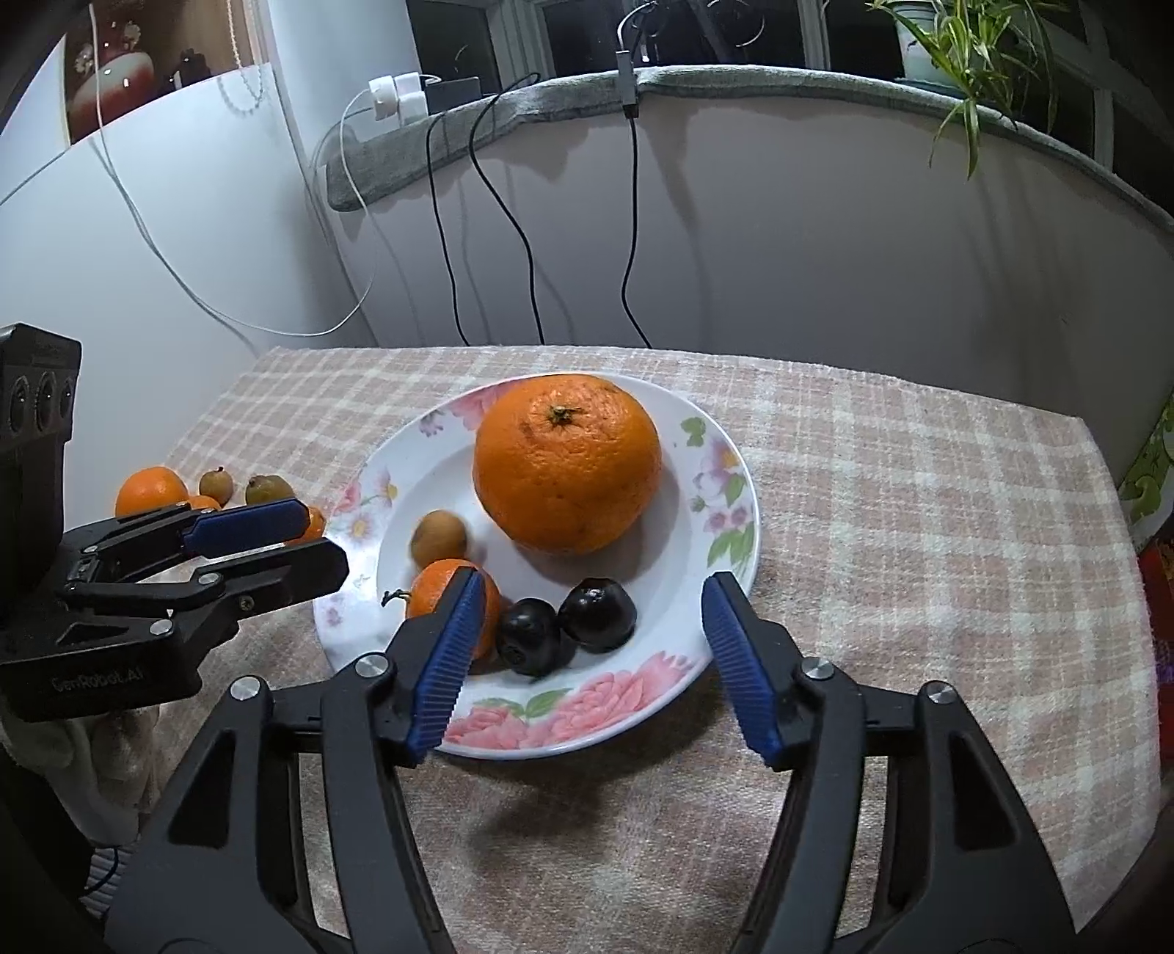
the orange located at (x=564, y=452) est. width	6.8 cm
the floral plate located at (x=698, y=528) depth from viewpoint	16.1 cm
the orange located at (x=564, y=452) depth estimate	14.7 cm
